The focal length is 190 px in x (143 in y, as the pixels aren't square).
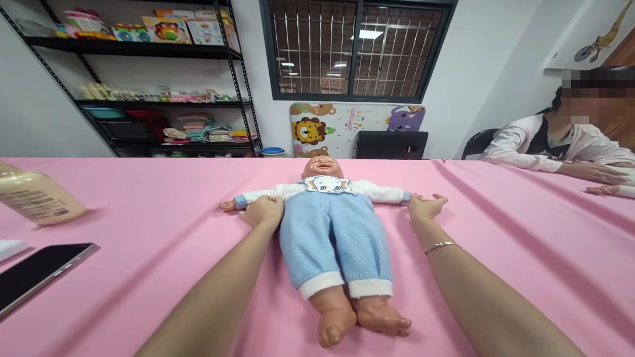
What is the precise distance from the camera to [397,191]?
457 millimetres

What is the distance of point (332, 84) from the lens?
2603 mm

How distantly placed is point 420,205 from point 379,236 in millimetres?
171

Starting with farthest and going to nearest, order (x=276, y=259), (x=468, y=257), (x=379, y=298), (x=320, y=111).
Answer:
(x=320, y=111)
(x=276, y=259)
(x=468, y=257)
(x=379, y=298)

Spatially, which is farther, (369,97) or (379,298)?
(369,97)

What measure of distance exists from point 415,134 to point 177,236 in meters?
2.689

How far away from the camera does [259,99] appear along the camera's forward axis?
2.101 m

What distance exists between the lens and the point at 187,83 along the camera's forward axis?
205.8 centimetres

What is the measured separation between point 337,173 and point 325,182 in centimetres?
6.8

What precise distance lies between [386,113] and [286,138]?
124.8cm

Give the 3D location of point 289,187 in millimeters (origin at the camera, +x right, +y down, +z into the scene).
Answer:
(-68, 31, 452)

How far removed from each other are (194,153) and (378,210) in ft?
8.455

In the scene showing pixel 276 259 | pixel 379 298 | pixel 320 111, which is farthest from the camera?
pixel 320 111

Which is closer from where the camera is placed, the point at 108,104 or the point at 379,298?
the point at 379,298

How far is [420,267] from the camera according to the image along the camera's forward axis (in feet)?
0.905

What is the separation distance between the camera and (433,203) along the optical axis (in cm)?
37.8

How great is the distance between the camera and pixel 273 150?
2.283 meters

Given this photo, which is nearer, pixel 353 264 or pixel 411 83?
pixel 353 264

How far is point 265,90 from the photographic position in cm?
209.0

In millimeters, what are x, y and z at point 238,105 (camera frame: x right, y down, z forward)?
(-737, -909, 1881)

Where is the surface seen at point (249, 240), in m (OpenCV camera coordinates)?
(-0.101, 0.122, 0.272)

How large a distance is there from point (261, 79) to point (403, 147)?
189.7 cm

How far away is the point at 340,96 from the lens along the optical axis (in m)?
2.120
